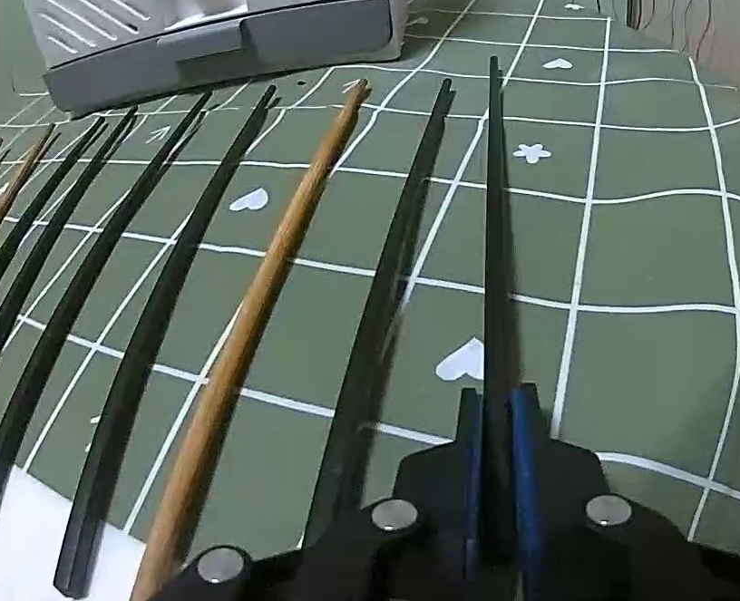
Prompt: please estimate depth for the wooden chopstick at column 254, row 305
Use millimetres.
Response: 167 mm

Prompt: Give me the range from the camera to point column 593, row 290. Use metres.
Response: 0.149 m

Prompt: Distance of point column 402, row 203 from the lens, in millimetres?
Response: 191 mm

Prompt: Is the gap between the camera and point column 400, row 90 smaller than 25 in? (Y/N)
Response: Y

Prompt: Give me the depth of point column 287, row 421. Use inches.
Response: 5.5 in

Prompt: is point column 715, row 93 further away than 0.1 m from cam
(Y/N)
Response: Y

